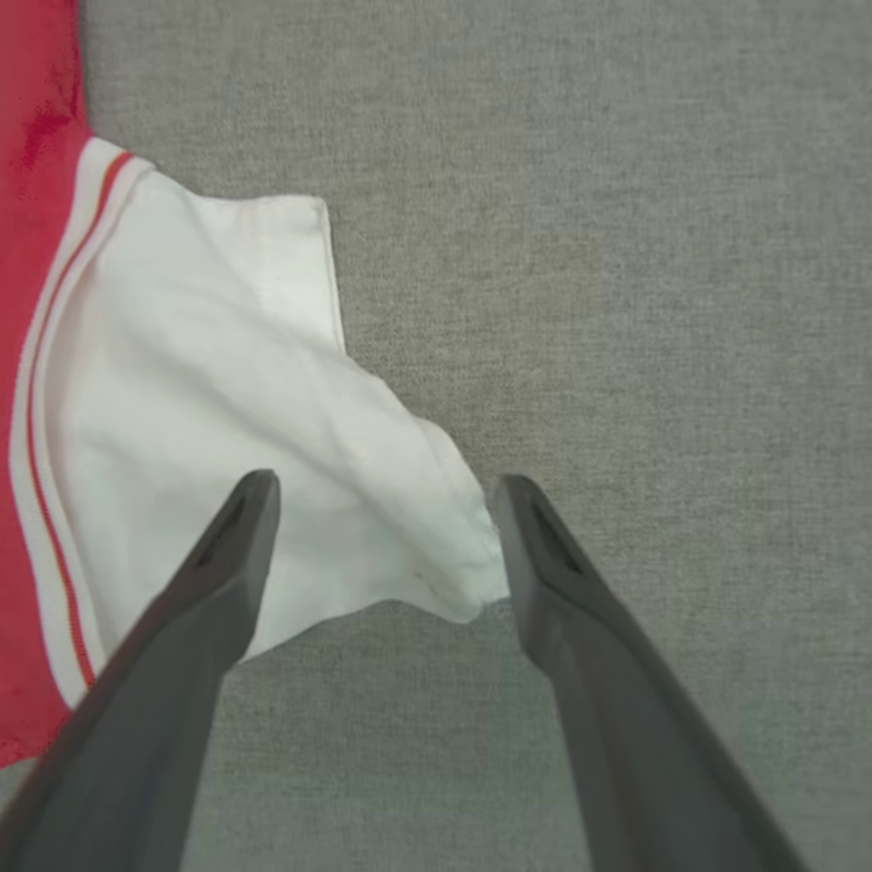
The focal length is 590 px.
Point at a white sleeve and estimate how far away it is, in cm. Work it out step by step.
Position in the image: (207, 385)
Opposite edges: (55, 474), (372, 376)
Apparent size = √((372 − 55)² + (474 − 376)²) = 332 px
Real size ≈ 8.5 cm
Distance from the camera = focal length × real size / apparent size = 590 × 8.5 / 332 = 15.1 cm
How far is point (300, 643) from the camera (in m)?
0.154
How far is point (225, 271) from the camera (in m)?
0.151
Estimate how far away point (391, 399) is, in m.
0.143
